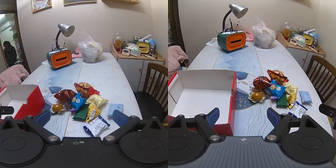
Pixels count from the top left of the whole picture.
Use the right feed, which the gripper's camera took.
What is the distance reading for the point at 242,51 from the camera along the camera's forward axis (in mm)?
719

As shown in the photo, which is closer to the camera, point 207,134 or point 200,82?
point 207,134

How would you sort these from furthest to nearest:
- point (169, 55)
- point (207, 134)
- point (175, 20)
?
1. point (175, 20)
2. point (169, 55)
3. point (207, 134)

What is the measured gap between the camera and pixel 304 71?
108.7 centimetres

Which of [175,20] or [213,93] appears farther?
[175,20]

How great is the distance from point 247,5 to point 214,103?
107.5cm

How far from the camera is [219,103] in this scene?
36.7 cm

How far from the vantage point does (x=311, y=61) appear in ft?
3.004

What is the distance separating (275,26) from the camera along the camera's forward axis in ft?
3.315

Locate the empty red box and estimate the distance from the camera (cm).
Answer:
[203,93], 39.3 cm

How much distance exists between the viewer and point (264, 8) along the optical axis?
851 mm

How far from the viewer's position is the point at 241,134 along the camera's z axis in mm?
289

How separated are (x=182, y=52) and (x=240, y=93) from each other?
973mm

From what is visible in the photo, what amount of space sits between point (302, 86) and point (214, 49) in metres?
0.699

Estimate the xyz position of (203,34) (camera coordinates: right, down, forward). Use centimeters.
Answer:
(-59.9, -62.7, 99.5)

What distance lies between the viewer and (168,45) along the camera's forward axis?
2.014 meters

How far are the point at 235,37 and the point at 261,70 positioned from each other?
0.330 m

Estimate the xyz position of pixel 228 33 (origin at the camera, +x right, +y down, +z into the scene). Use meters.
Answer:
(-0.162, -0.363, 0.613)
